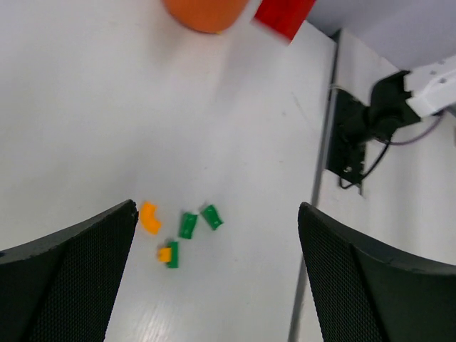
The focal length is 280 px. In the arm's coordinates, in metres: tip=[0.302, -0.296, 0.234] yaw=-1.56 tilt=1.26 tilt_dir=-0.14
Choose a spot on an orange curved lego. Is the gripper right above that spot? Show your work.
Orange curved lego: pixel (151, 224)
Where the gripper would land: (147, 241)
Error right in the image ≈ 0.002 m
Error up in the image ≈ 0.021 m
Image right, in the arm's axes = (cos(yaw), sin(yaw)) = (cos(-1.56), sin(-1.56)) = (0.011, -1.000)
Image up, in the arm's axes = (-sin(yaw), cos(yaw)) = (1.000, 0.011)
Move = error right × image right + error up × image up = 0.002 × (0.011, -1.000) + 0.021 × (1.000, 0.011) = (0.021, -0.002) m
Target = tip + move = (0.302, -0.296) + (0.021, -0.002) = (0.323, -0.298) m
Distance to move = √(0.021² + (-0.002)²) = 0.021 m
Lined up (within 0.02 m)? 0.021 ≥ 0.02, so no
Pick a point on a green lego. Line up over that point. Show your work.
Green lego: pixel (209, 213)
Where the gripper would land: (147, 241)
Error right in the image ≈ 0.077 m
Error up in the image ≈ 0.041 m
Image right, in the arm's axes = (cos(yaw), sin(yaw)) = (cos(-1.56), sin(-1.56)) = (0.011, -1.000)
Image up, in the arm's axes = (-sin(yaw), cos(yaw)) = (1.000, 0.011)
Move = error right × image right + error up × image up = 0.077 × (0.011, -1.000) + 0.041 × (1.000, 0.011) = (0.042, -0.077) m
Target = tip + move = (0.302, -0.296) + (0.042, -0.077) = (0.344, -0.373) m
Distance to move = √(0.042² + (-0.077)²) = 0.088 m
Lined up before the move (within 0.02 m)? 0.088 ≥ 0.02, so no
